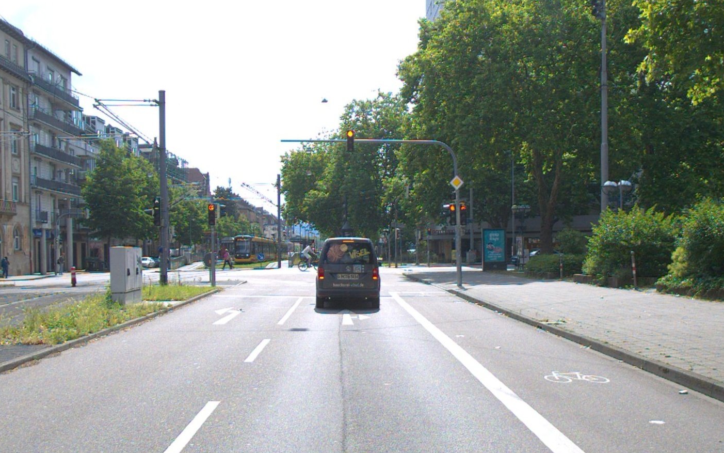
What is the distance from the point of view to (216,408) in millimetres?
8092

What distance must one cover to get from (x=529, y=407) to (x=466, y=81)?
3909 cm

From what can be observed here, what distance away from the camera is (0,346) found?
1240 cm

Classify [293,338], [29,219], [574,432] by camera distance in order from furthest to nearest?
1. [29,219]
2. [293,338]
3. [574,432]

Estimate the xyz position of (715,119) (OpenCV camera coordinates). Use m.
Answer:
(23.78, -6.84, 56.17)

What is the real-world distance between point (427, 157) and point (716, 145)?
1822 centimetres

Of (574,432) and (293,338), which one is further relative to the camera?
(293,338)

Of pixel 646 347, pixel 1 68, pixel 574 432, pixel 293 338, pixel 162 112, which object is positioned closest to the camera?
pixel 574 432

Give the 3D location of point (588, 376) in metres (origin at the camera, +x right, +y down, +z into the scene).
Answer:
(2.84, 1.79, 10.39)

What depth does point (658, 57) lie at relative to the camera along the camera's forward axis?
1661 centimetres

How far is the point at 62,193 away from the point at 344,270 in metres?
61.6

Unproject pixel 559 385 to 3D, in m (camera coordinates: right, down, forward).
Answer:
(2.32, 1.78, 9.75)

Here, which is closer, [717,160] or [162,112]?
[162,112]

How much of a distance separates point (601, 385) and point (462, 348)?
3.69 metres

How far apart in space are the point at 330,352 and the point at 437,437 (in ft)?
18.8

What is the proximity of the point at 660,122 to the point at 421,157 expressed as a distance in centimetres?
1465

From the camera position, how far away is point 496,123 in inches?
1801

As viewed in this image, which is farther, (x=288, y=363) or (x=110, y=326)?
(x=110, y=326)

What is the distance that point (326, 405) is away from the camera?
8279 millimetres

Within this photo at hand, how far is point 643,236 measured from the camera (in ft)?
89.6

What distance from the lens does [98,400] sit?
8634 mm

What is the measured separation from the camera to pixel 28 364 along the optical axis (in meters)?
11.0

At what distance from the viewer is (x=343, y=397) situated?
29.0 ft
